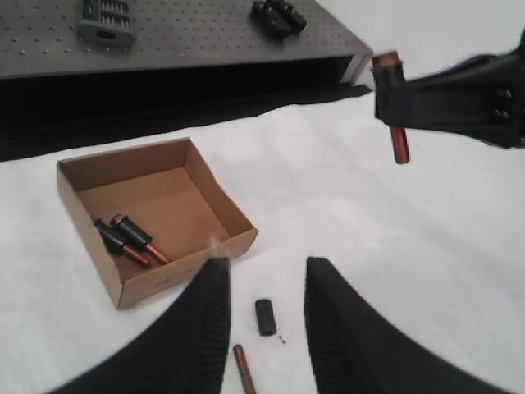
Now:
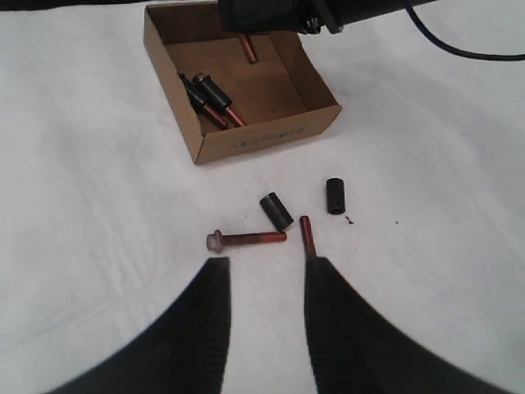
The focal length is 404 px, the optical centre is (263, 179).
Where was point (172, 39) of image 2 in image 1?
[88, 186]
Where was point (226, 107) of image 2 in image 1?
[147, 245]
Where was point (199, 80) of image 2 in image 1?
[117, 222]
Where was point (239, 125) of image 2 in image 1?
[161, 260]
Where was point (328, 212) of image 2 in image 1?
[260, 334]
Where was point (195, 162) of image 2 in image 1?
[117, 307]
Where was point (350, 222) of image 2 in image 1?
[284, 342]
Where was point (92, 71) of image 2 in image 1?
[3, 228]
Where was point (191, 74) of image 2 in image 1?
[108, 217]
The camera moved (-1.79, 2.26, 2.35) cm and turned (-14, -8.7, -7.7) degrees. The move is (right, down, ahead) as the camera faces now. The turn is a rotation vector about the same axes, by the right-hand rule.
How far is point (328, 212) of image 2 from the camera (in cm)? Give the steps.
In image 1: (260, 334)
Lens distortion: small
Corrected for the turn = (260, 334) rotated by (14, 8.7, 7.7) degrees = (307, 232)
Shift in x = 307 - 328 = -21 px
Pixels from centre = 307 - 263 = 44 px
Depth = (focal length × move right - pixels from centre × move ahead) / shift = (404 × (-1.79) - 44 × 2.35) / (-21) = (-723.16 - 103.4) / (-21) = -826.56 / (-21) = 39.4 cm
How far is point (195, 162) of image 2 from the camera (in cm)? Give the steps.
In image 1: (117, 307)
Lens distortion: small
Corrected for the turn = (117, 307) rotated by (14, 8.7, 7.7) degrees = (180, 186)
Shift in y = 186 - 162 = 24 px
Pixels from centre = 186 - 179 = 7 px
Depth = (focal length × move down - pixels from centre × move ahead) / shift = (404 × 2.26 - 7 × 2.35) / 24 = (913.04 - 16.45) / 24 = 896.59 / 24 = 37.4 cm
